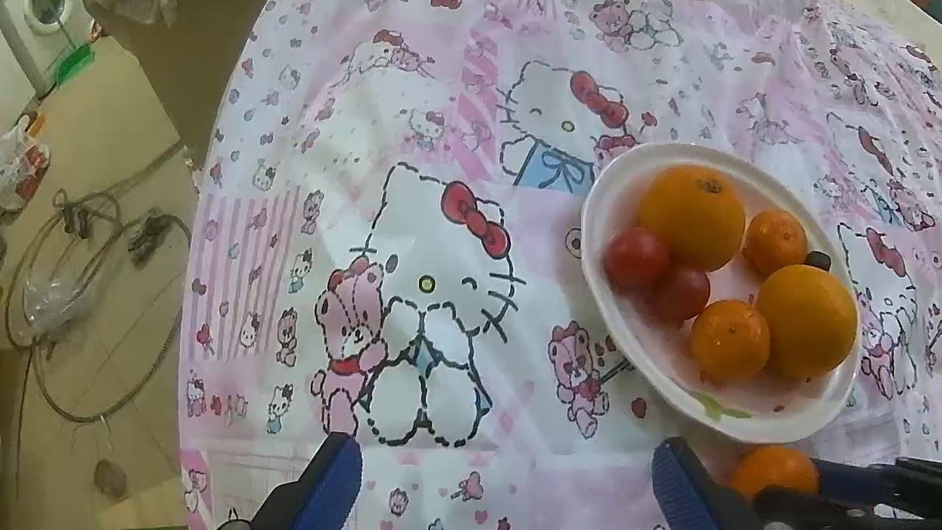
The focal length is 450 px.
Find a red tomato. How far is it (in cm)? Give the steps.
Pixel: (638, 255)
Edge pixels: (613, 239), (657, 283)
Apparent size = sqrt((657 - 613)^2 + (283 - 239)^2) = 62 px
True size: about 3.2 cm
Distance from the camera = focal length * true size / apparent size = 450 * 3.2 / 62 = 23.2 cm
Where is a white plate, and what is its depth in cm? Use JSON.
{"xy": [766, 409], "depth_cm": 20.9}
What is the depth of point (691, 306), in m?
0.218
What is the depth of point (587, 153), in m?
0.268
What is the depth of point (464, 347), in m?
0.192
